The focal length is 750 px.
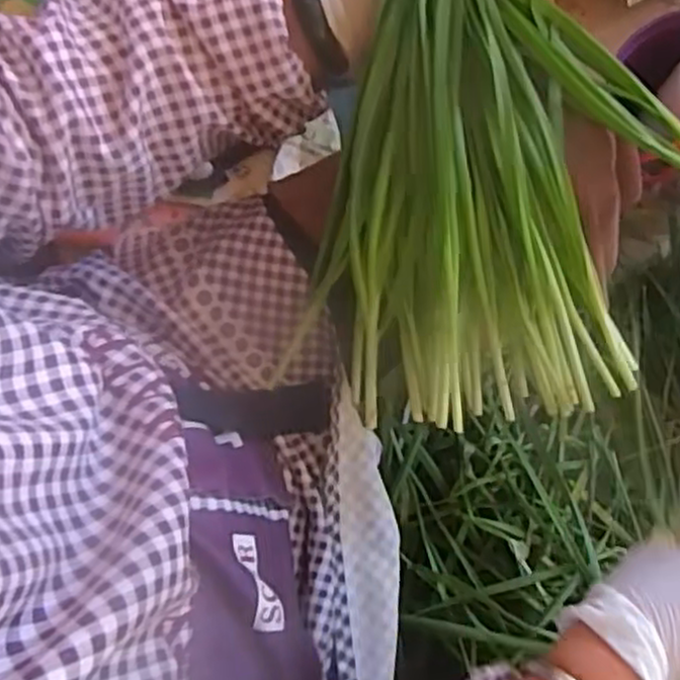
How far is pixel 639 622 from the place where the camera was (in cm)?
36.8

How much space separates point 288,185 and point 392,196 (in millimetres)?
89

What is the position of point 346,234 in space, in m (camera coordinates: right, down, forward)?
(0.008, -0.060, 0.450)

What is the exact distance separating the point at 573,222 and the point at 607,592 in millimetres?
206

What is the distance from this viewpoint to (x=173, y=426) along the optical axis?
1.073 feet

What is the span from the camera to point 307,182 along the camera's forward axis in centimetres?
49.3

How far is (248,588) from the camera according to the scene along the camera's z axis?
15.52 inches

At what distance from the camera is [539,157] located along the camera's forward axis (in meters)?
0.402

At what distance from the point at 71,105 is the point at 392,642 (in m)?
0.361

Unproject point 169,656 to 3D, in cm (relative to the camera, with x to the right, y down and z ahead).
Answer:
(-6.4, 12.6, 31.4)

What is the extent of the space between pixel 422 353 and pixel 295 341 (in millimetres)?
90

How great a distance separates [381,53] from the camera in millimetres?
442

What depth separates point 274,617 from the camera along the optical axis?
15.60 inches

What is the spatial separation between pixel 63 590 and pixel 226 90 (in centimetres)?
29.2

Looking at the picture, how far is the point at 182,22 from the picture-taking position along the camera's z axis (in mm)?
440

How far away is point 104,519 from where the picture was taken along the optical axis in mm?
301

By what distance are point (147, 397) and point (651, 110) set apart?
327mm

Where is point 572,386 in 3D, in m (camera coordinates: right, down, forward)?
(0.139, 0.028, 0.430)
